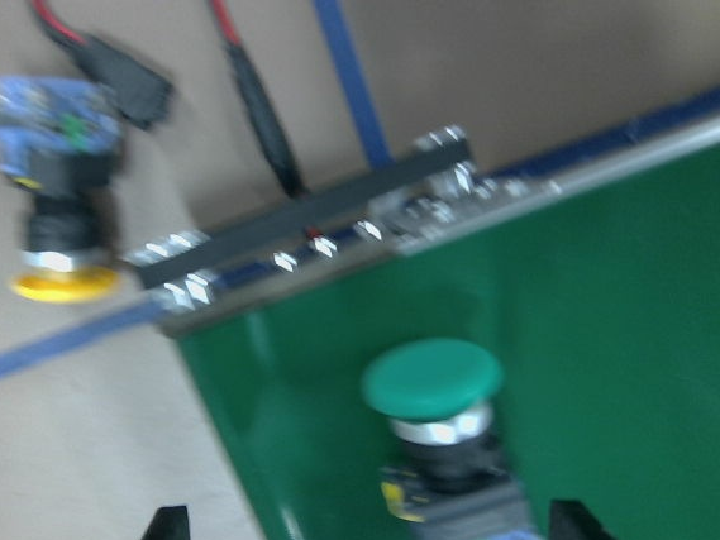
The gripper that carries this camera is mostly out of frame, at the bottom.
**Please find the distance between the green button seen at <425, 380> and the gripper's fingertips. Answer in centimeters. No need to be exact.**
5

